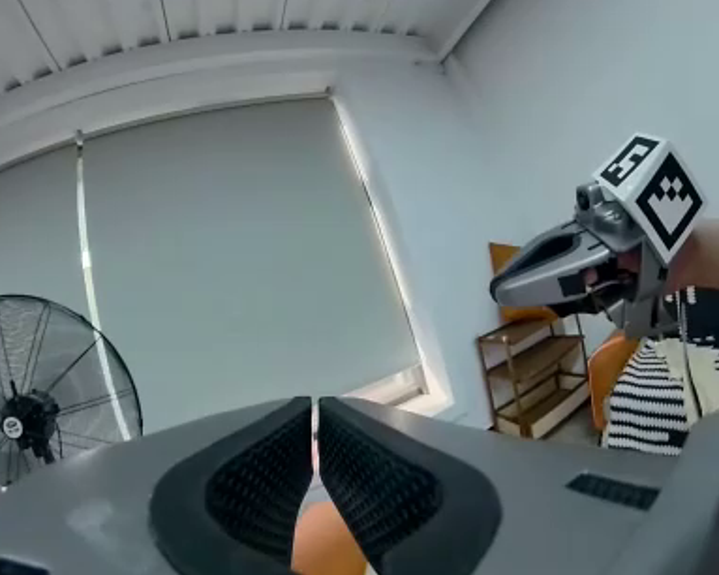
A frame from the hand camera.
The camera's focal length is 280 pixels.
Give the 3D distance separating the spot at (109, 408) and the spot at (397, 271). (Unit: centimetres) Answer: 154.8 centimetres.
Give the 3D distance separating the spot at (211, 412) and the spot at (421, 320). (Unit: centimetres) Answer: 124.3 centimetres.
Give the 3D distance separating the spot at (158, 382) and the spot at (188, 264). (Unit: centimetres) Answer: 63.2 centimetres.
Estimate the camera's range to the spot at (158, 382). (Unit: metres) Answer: 1.173 metres.
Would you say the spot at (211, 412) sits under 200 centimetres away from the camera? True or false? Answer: True.
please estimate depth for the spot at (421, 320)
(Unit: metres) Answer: 1.654 metres.
